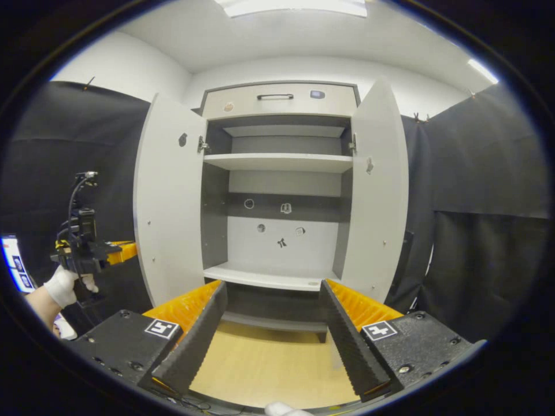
In this image, the depth of the spot at pixel (x=137, y=283) is roughly 0.85 metres.
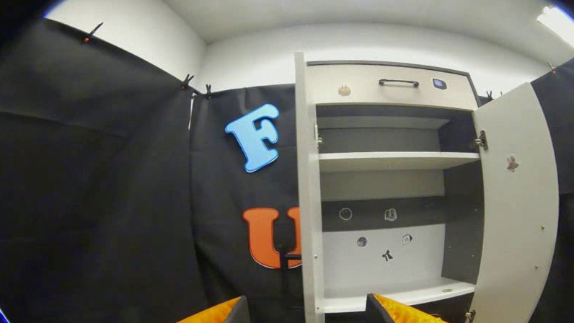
In this image, the depth of the shoe cabinet at (x=389, y=175) is roughly 0.76 metres.
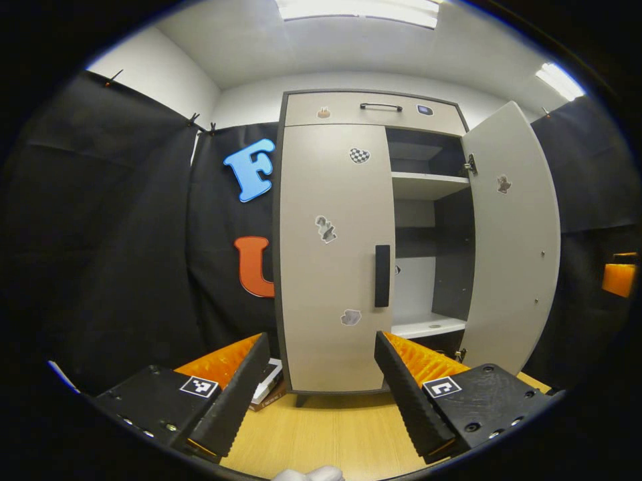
In this image, the depth of the shoe cabinet at (x=370, y=110) is roughly 0.46 metres.
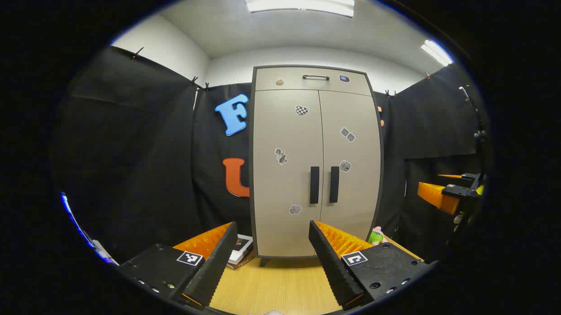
In this image, the depth of the spot at pixel (x=370, y=211) is roughly 0.50 metres.
